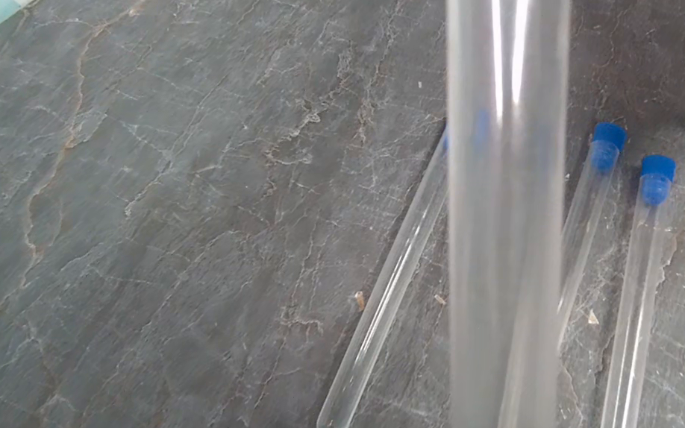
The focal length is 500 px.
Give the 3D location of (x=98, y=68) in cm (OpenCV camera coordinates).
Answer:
(-14.6, -8.9, 38.0)

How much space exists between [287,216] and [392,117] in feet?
0.25

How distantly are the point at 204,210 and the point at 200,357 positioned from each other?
0.07m

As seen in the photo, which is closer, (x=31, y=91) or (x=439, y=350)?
(x=439, y=350)

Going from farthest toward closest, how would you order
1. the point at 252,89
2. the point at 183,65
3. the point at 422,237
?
1. the point at 183,65
2. the point at 252,89
3. the point at 422,237

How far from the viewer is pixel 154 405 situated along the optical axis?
0.27 metres

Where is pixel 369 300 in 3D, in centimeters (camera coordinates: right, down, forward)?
(1.6, 3.9, 25.2)

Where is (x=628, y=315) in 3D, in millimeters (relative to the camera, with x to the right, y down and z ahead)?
(128, 44, 202)

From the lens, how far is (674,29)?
0.802 feet

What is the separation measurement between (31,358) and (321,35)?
0.713 ft

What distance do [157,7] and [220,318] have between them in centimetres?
22.0

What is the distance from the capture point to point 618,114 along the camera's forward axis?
0.783ft

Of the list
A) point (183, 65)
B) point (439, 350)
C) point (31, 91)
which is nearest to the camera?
point (439, 350)

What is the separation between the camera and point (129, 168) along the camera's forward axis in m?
0.34

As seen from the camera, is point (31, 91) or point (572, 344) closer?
point (572, 344)

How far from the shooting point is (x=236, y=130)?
32.3 centimetres

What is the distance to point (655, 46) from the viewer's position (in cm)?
24.5

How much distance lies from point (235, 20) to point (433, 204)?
190 mm

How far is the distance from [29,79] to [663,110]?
395 millimetres

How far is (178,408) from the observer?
26.7 centimetres

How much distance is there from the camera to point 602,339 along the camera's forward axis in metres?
0.20

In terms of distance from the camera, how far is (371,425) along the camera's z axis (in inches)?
9.06

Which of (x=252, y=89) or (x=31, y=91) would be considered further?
(x=31, y=91)
